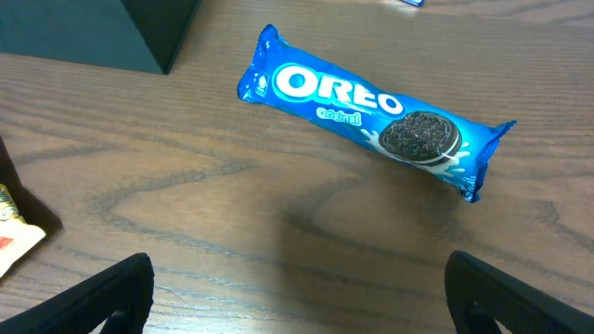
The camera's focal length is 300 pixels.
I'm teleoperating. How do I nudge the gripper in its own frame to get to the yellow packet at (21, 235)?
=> Left 0.171 m, down 0.046 m and forward 0.078 m.
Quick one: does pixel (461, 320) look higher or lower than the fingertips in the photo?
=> Lower.
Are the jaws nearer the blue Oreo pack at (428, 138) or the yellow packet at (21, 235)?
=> The blue Oreo pack.
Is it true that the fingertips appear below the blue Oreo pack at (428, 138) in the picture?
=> Yes.
